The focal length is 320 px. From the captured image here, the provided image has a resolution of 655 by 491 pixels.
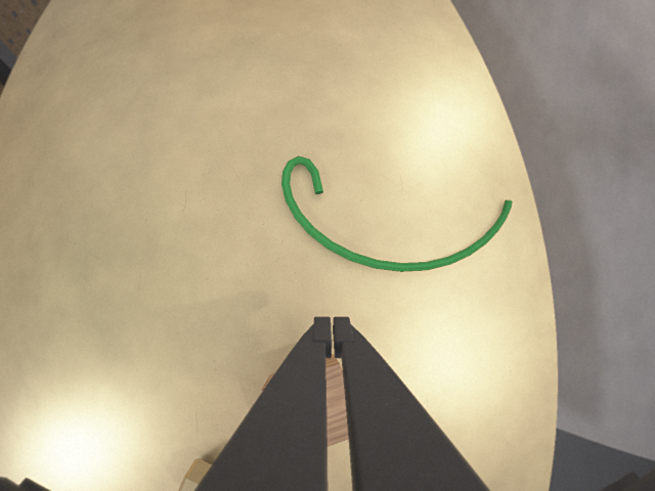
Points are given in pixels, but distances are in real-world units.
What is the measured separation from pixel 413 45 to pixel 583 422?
69.3 cm

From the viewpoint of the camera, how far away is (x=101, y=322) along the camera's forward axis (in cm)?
18.9

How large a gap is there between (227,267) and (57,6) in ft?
1.651

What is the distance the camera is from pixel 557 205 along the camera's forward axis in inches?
20.88

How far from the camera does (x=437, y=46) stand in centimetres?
26.4

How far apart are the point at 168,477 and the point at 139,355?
9.4 centimetres

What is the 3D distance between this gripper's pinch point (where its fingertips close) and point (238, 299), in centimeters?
9.1

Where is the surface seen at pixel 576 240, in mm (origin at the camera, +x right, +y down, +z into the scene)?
(470, -9, 484)

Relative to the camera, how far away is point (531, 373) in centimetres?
20.4

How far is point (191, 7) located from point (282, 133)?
0.206m

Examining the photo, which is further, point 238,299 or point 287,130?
point 287,130

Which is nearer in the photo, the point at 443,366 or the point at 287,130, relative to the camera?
the point at 443,366

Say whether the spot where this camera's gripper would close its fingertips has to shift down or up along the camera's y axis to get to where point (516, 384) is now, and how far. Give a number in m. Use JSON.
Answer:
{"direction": "down", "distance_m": 0.071}

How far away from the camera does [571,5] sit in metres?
0.347

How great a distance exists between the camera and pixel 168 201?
0.696 ft

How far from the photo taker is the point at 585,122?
1.359 feet

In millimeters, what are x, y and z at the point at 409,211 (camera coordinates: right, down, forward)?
(58, -24, 223)

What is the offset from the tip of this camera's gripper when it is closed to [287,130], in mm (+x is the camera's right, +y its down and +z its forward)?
(-31, -119, 98)

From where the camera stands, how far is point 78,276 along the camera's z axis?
0.638 feet

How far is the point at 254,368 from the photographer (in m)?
0.193

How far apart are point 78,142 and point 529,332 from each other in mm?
410

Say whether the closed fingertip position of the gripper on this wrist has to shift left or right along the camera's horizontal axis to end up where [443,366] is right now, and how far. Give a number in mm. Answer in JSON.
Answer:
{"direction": "right", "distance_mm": 79}

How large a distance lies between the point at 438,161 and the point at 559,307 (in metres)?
0.528

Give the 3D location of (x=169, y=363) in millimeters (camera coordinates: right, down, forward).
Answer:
(-105, 80, 189)
